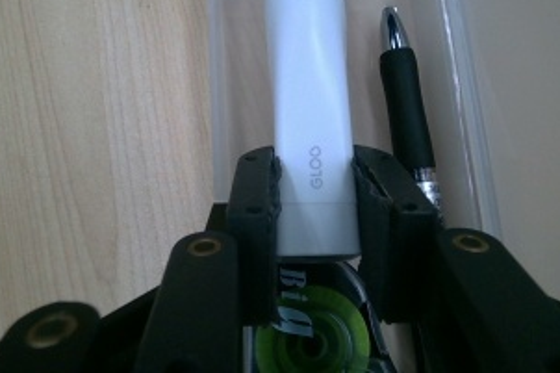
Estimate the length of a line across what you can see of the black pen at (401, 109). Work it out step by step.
Actual span ~ 1.1 cm
Edges: (387, 112), (424, 105)
Apparent span = sqrt((424 - 387)**2 + (112 - 105)**2) = 38 px
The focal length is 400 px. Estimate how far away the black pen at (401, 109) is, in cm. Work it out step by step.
Depth = focal length * actual span / apparent span = 400 * 1.1 / 38 = 11.6 cm
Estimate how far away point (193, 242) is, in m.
0.07
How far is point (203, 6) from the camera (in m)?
0.14
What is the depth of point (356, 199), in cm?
9.3
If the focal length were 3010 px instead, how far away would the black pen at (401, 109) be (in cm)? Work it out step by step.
Depth = focal length * actual span / apparent span = 3010 * 1.1 / 38 = 87.1 cm
